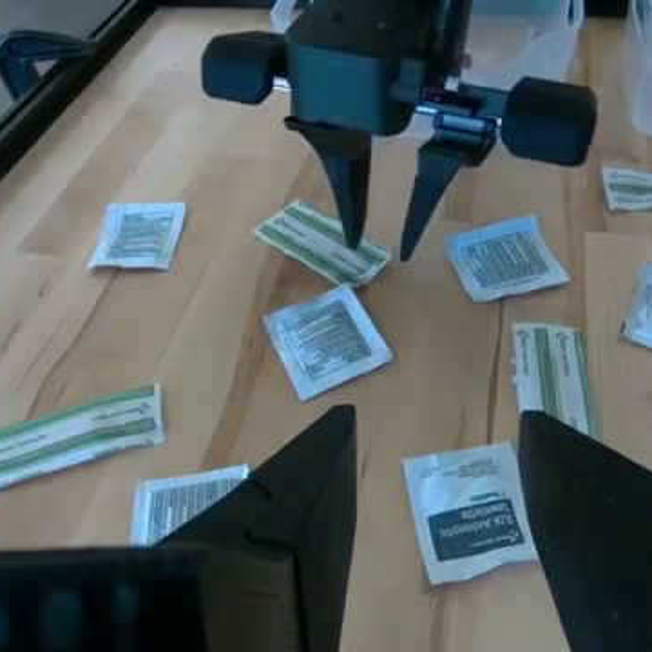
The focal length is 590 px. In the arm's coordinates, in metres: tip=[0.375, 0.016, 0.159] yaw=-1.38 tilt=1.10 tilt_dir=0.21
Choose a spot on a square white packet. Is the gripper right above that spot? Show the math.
Square white packet: pixel (464, 488)
Where the gripper would land: below the image
Offset right in the image ~ 0.016 m
Offset up in the image ~ 0.064 m
Image right, in the arm's axes = (cos(yaw), sin(yaw)) = (cos(-1.38), sin(-1.38)) = (0.190, -0.982)
Image up, in the arm's axes = (-sin(yaw), cos(yaw)) = (0.982, 0.190)
Move = offset right * image right + offset up * image up = 0.016 * (0.190, -0.982) + 0.064 * (0.982, 0.190) = (0.066, -0.004) m
Target = tip + move = (0.375, 0.016) + (0.066, -0.004) = (0.441, 0.012) m
Distance to move = sqrt(0.066**2 + (-0.004)**2) = 0.066 m
Lined up (within 0.02 m)? 0.066 >= 0.02, so no
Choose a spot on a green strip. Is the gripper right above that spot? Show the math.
Green strip: pixel (13, 431)
Where the gripper would land: below the image
Offset right in the image ~ -0.202 m
Offset up in the image ~ 0.098 m
Image right, in the arm's axes = (cos(yaw), sin(yaw)) = (cos(-1.38), sin(-1.38)) = (0.190, -0.982)
Image up, in the arm's axes = (-sin(yaw), cos(yaw)) = (0.982, 0.190)
Move = offset right * image right + offset up * image up = -0.202 * (0.190, -0.982) + 0.098 * (0.982, 0.190) = (0.058, 0.217) m
Target = tip + move = (0.375, 0.016) + (0.058, 0.217) = (0.433, 0.233) m
Distance to move = sqrt(0.058**2 + 0.217**2) = 0.225 m
Lined up (within 0.02 m)? 0.225 >= 0.02, so no
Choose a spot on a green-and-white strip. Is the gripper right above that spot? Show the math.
Green-and-white strip: pixel (299, 232)
Where the gripper would land: below the image
Offset right in the image ~ -0.073 m
Offset up in the image ~ 0.231 m
Image right, in the arm's axes = (cos(yaw), sin(yaw)) = (cos(-1.38), sin(-1.38)) = (0.190, -0.982)
Image up, in the arm's axes = (-sin(yaw), cos(yaw)) = (0.982, 0.190)
Move = offset right * image right + offset up * image up = -0.073 * (0.190, -0.982) + 0.231 * (0.982, 0.190) = (0.213, 0.116) m
Target = tip + move = (0.375, 0.016) + (0.213, 0.116) = (0.588, 0.132) m
Distance to move = sqrt(0.213**2 + 0.116**2) = 0.243 m
Lined up (within 0.02 m)? 0.243 >= 0.02, so no
